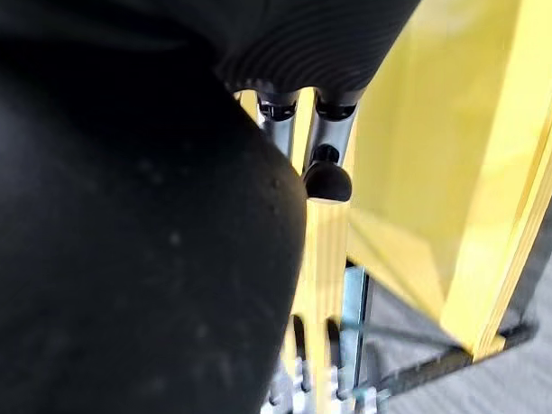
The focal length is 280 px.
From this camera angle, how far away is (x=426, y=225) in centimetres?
59.0

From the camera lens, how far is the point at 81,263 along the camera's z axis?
3.8 centimetres

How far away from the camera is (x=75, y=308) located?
37 millimetres

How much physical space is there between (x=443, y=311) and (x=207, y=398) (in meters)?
0.689

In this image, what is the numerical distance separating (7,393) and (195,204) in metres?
0.035

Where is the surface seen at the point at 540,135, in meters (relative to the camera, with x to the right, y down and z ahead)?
(0.338, -0.090, 0.386)

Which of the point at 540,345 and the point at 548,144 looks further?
the point at 540,345

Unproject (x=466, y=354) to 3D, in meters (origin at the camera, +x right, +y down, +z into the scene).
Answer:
(0.375, 0.291, 0.569)

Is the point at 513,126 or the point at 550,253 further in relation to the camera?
the point at 550,253

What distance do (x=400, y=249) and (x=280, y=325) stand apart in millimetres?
678

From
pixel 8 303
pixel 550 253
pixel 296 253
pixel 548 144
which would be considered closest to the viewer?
pixel 8 303

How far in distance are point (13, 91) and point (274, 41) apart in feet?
0.161

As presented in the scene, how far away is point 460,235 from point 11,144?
24.26 inches

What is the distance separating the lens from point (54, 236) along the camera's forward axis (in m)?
0.038

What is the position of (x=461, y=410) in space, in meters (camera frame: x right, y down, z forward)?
(0.563, 0.621, 0.863)

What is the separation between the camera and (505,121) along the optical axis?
0.421 meters

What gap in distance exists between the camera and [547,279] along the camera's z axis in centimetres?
56.6

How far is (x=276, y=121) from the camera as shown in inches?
4.12

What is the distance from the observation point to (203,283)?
4.6 centimetres

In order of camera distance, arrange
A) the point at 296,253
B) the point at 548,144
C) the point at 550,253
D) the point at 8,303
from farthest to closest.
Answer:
the point at 550,253 → the point at 548,144 → the point at 296,253 → the point at 8,303

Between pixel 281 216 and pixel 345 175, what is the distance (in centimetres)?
5.3

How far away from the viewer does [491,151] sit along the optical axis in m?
0.450

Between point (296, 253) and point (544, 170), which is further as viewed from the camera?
point (544, 170)
